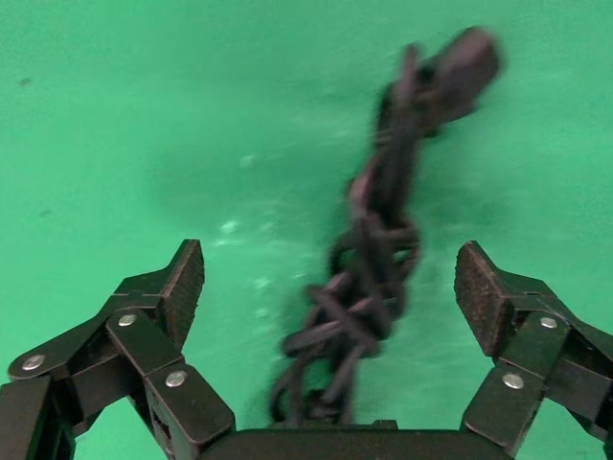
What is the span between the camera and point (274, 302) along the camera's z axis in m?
0.20

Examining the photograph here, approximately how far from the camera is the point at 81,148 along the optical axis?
0.608 feet

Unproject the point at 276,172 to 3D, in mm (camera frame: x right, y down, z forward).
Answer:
(-13, -26, 185)

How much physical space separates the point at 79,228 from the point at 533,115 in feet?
0.68

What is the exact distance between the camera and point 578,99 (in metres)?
0.17

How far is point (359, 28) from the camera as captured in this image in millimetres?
171

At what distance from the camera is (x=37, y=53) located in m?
0.18

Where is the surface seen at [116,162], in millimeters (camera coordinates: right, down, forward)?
(-85, -30, 186)

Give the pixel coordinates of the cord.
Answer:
(376, 278)

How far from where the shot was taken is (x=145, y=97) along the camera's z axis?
0.18 meters

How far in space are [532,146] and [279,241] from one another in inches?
4.62

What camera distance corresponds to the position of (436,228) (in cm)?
18.8

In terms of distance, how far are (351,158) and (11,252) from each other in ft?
0.55

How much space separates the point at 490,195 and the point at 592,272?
6.1 cm

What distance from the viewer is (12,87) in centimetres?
18.0
